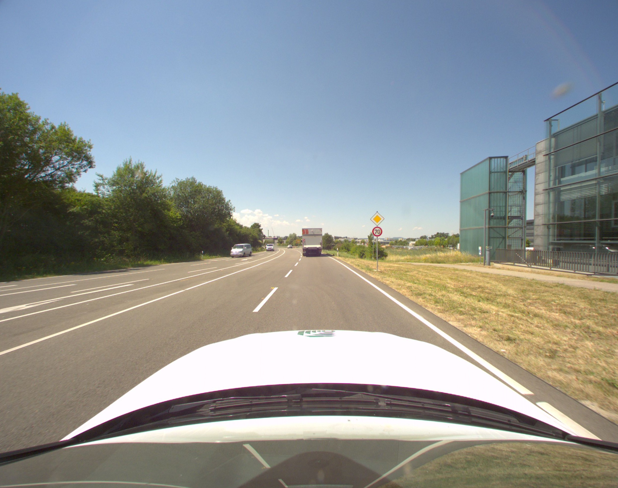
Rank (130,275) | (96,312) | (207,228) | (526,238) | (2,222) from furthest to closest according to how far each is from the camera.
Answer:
(207,228) → (526,238) → (2,222) → (130,275) → (96,312)

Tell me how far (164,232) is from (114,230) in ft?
26.2

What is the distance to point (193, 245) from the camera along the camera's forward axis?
35.4 m

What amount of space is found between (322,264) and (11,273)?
19.7m

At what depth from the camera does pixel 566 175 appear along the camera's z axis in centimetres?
1425

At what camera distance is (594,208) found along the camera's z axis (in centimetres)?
1199

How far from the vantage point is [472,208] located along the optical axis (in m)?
25.9

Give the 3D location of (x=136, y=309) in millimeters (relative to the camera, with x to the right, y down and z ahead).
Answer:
(-4325, 1626, 5661)

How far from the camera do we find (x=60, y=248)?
63.1 feet

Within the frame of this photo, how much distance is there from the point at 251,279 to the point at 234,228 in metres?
41.1

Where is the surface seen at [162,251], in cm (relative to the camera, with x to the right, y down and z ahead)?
(-1974, 116, 3030)

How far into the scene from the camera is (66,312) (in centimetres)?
560

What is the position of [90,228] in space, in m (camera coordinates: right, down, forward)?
(-22.33, -1.42, 23.21)

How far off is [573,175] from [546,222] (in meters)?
2.92

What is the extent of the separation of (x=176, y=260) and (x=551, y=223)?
31.8m

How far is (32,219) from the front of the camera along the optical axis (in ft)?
59.3

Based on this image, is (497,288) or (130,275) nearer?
(497,288)

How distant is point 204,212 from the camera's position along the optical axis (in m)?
33.9

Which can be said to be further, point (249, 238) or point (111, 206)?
point (249, 238)

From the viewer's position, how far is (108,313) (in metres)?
5.36

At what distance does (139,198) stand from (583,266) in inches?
1376

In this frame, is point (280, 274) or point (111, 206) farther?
point (111, 206)

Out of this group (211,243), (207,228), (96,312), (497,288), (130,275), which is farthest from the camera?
(211,243)
